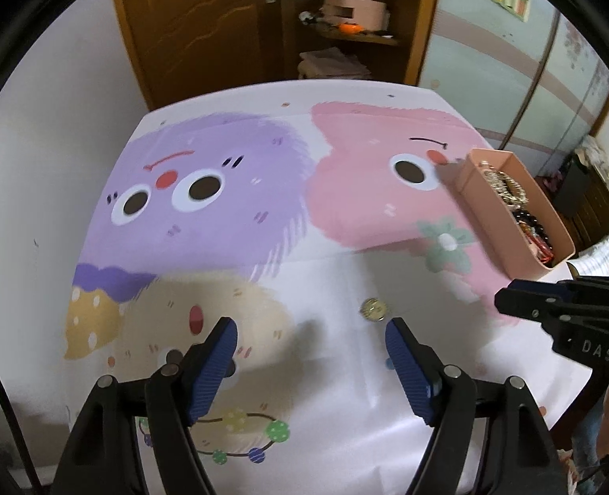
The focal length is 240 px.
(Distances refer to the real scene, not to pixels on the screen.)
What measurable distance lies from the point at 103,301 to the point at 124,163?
0.241m

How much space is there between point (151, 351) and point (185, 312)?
0.161 feet

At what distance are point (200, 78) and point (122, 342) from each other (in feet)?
4.845

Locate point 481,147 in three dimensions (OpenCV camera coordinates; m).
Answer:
(0.316, -0.186, 0.328)

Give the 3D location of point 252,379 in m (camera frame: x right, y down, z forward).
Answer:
(-0.039, 0.098, 0.161)

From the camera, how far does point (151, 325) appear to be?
17.9cm

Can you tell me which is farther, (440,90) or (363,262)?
(440,90)

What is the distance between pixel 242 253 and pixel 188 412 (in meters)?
0.165

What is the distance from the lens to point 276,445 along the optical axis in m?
0.133

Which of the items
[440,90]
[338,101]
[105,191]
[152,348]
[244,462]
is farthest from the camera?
[440,90]

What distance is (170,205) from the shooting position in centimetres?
25.0

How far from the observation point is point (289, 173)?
0.270m

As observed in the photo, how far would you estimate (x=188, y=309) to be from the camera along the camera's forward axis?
188 mm

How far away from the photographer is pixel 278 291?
7.79 inches

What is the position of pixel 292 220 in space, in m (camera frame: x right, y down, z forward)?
(-0.011, -0.026, 0.235)

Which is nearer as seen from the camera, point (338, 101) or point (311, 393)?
point (311, 393)

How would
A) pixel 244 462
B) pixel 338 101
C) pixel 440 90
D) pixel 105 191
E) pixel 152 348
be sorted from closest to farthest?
pixel 244 462 → pixel 152 348 → pixel 105 191 → pixel 338 101 → pixel 440 90

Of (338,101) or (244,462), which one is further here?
(338,101)

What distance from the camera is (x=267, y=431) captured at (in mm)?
139

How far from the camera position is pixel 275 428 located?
141mm

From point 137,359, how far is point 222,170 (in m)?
0.227

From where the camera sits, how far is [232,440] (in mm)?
134

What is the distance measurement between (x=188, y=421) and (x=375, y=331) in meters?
0.154
